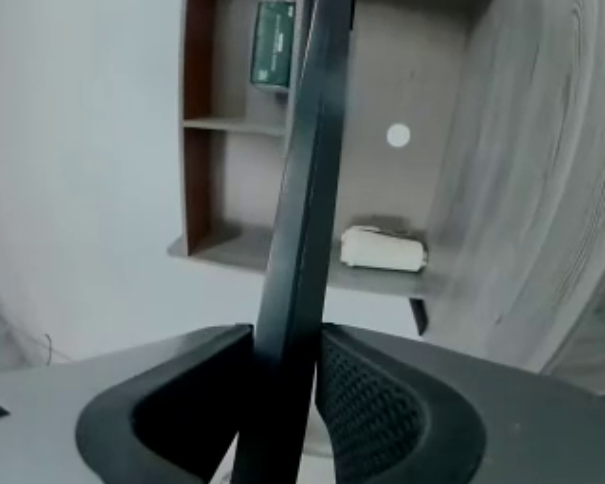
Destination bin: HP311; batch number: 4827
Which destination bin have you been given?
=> The destination bin is HP311.
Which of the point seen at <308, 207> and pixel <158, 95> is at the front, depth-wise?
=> I'd say the point seen at <308, 207>.
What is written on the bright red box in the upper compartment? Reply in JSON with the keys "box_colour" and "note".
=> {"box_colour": "green", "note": "The box in the upper compartment is dark green, not red, and its writing is too blurry to read."}
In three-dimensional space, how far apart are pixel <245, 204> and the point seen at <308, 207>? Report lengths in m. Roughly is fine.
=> I get 0.40 meters.
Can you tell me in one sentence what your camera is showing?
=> My gripper, with a long dark bar running up the middle of the view, is in front of a grey wooden shelf unit that holds a green box and a white object.
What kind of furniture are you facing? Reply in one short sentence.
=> I'm facing a grey wood-look shelf unit with open compartments.
